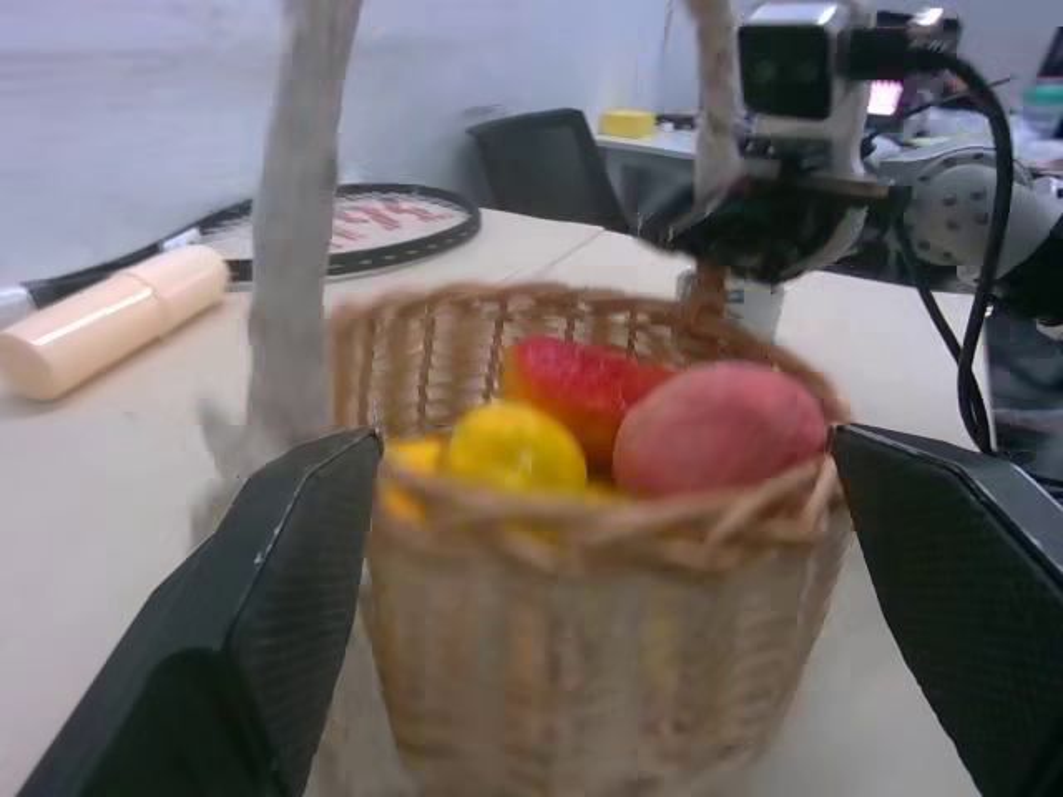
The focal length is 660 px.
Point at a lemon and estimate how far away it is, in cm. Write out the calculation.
Position in the image: (507, 447)
Opposite edges: (452, 431), (584, 464)
Size in pixels = √((584 − 452)² + (464 − 431)²) = 136 px
Physical size ≈ 4.9 cm
Distance = focal length × physical size / size in pixels = 660 × 4.9 / 136 = 23.8 cm
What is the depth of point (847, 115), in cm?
26.7
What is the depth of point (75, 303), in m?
0.463
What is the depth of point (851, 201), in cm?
27.7
